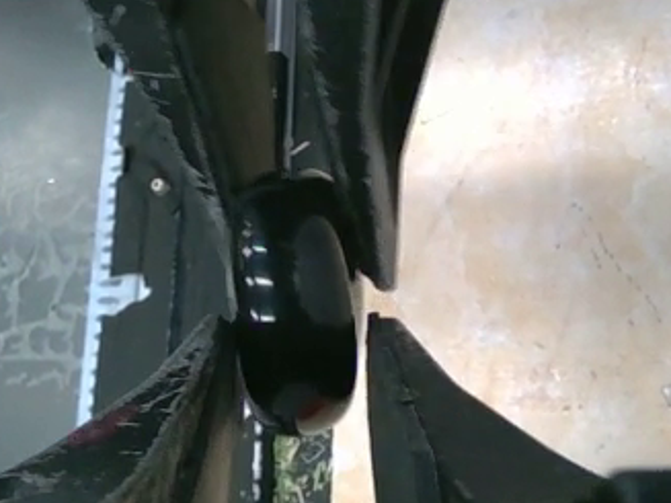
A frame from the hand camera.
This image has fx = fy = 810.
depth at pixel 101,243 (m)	0.51
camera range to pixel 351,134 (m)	0.14
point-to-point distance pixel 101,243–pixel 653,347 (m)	0.33
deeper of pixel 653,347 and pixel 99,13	pixel 653,347
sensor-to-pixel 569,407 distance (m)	0.37
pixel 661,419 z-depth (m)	0.35
